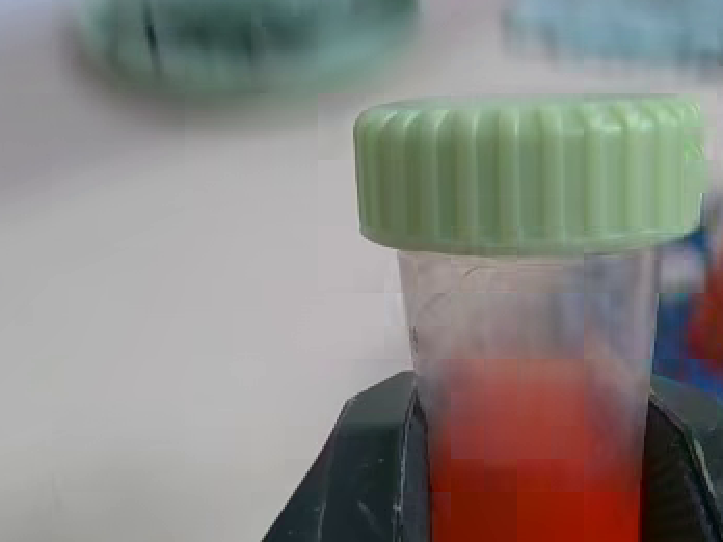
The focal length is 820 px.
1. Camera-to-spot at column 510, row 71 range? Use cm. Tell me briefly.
It's roughly 47.7 centimetres from the lens.
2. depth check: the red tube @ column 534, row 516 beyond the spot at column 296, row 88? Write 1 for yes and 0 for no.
0
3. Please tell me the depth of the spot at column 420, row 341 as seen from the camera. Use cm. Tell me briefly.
Roughly 8.2 centimetres from the viewpoint.
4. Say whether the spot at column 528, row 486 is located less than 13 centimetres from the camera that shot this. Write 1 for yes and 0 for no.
1
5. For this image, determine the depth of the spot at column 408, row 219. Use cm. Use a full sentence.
The camera is 7.3 centimetres from the spot at column 408, row 219.
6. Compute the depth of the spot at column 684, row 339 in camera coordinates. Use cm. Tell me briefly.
The spot at column 684, row 339 sits about 24.0 centimetres away.
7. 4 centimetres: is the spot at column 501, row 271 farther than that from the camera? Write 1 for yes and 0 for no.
1
